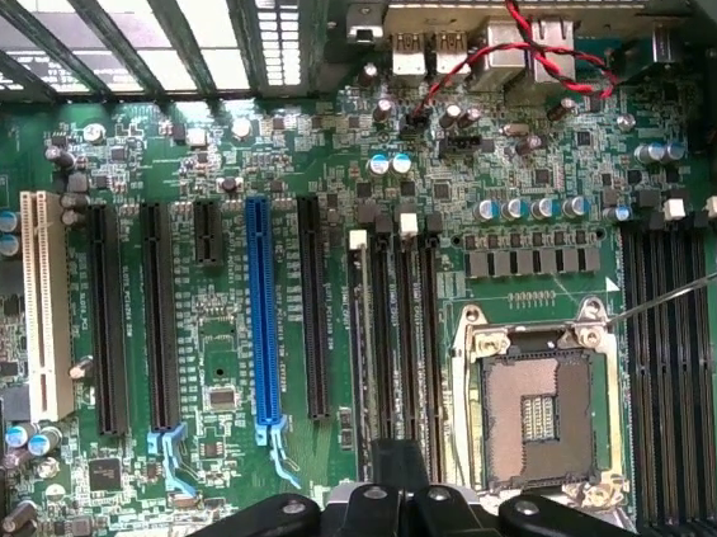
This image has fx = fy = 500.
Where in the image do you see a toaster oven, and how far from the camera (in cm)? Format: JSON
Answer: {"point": null, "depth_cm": null}
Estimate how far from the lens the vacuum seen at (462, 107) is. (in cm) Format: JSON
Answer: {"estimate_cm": null}
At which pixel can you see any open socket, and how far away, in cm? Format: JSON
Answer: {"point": [538, 408], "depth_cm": 21.9}
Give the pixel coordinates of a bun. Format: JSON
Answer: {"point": null}
